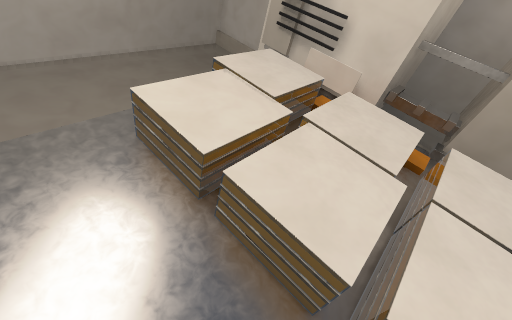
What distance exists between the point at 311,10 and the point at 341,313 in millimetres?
2188

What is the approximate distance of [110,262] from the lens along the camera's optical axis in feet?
2.85

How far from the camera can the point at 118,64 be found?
3.48 meters

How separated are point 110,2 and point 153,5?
24.30 inches

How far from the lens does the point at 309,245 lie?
760 mm

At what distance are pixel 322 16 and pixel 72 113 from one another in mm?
2621

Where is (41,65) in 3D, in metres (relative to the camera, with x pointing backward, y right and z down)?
(-3.035, -2.668, -1.175)

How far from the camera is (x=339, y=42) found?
2.03m

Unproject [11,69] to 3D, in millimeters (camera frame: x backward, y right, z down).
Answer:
(-2842, -2848, -1054)

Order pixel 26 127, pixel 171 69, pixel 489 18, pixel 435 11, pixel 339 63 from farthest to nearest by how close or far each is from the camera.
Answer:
pixel 171 69
pixel 489 18
pixel 26 127
pixel 339 63
pixel 435 11

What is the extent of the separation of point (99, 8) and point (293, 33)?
2.72m

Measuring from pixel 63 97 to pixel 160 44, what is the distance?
6.439ft

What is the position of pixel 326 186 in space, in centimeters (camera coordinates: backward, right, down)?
(-97.2, 28.1, 10.6)

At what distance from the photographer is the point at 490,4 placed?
94.16 inches

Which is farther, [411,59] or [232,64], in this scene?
[411,59]

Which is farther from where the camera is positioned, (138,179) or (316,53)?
(316,53)

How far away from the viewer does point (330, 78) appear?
82.56 inches

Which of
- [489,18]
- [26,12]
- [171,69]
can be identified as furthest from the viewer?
[171,69]

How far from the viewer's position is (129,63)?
3.57 m

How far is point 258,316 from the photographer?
2.792 feet

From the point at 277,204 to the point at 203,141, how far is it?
39.9 cm

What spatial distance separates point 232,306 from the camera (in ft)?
2.81

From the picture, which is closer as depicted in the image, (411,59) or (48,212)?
(48,212)
